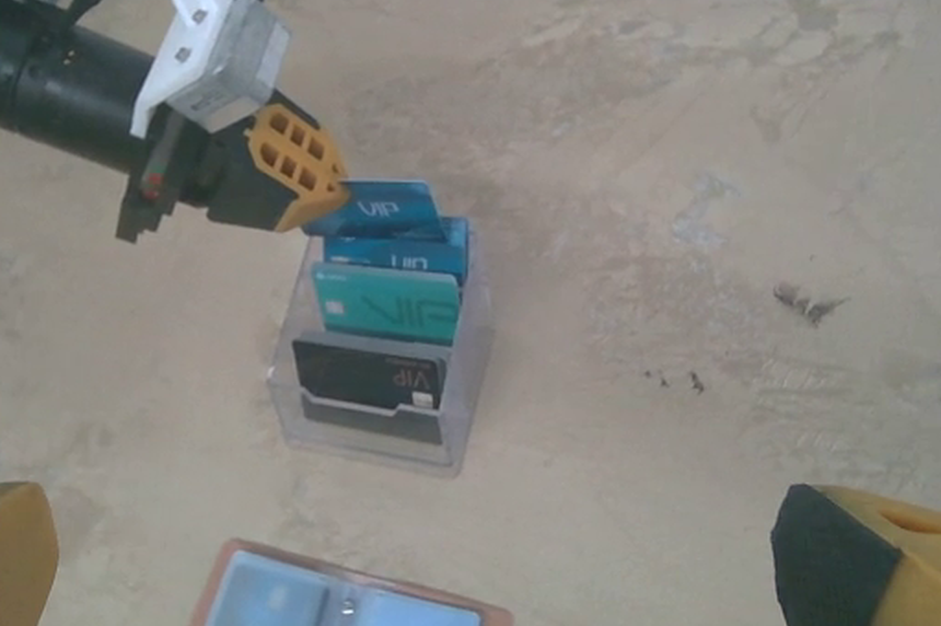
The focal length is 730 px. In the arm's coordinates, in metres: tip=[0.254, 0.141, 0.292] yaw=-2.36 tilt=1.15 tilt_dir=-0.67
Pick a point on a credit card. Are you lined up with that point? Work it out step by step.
Credit card: at (404, 306)
Spot straight below the gripper: below the picture
Error right in the picture ≈ -0.067 m
Error up in the picture ≈ 0.193 m
Picture right, in the arm's axes = (cos(yaw), sin(yaw)) = (cos(-2.36), sin(-2.36)) = (-0.710, -0.704)
Picture up, in the arm's axes = (-sin(yaw), cos(yaw)) = (0.704, -0.710)
Move = error right · picture right + error up · picture up = -0.067 · (-0.710, -0.704) + 0.193 · (0.704, -0.710) = (0.183, -0.090) m
New position = tip + move = (0.254, 0.141) + (0.183, -0.090) = (0.437, 0.051) m
Length of the move = √(0.183² + (-0.090)²) = 0.204 m
Lined up (within 0.02 m)? 0.204 ≥ 0.02, so no
